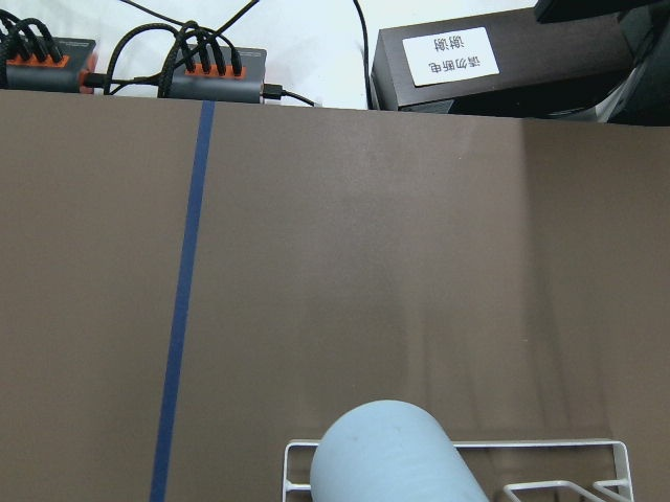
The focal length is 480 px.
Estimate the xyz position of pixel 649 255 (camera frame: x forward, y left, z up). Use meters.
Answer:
(0.370, -0.240, -0.005)

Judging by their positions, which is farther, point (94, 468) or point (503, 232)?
point (503, 232)

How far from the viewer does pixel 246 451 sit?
1.072ft

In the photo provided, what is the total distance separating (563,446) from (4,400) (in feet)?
1.26

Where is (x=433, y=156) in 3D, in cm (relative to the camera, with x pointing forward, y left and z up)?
(38.2, -7.7, 7.4)

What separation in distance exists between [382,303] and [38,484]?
26.0cm

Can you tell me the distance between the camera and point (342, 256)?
14.19 inches

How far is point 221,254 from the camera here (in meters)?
0.36

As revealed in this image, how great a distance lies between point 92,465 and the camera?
0.32 meters

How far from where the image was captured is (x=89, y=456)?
12.69 inches

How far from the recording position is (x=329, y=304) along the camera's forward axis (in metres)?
0.35

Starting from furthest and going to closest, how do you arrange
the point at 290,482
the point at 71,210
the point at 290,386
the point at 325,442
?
the point at 71,210, the point at 290,386, the point at 290,482, the point at 325,442

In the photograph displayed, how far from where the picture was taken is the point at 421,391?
34.0 cm

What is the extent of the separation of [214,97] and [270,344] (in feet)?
0.85

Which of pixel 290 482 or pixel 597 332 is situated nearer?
pixel 290 482

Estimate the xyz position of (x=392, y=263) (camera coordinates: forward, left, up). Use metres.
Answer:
(0.361, -0.042, -0.010)

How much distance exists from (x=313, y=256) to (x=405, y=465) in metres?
0.19

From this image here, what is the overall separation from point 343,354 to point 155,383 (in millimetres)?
132

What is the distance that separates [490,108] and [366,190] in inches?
7.01

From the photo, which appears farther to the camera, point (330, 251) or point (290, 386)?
point (330, 251)

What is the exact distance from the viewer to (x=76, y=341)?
1.113ft

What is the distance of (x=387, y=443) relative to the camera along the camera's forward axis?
0.21m

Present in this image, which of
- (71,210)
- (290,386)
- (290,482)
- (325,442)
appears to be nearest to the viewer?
(325,442)
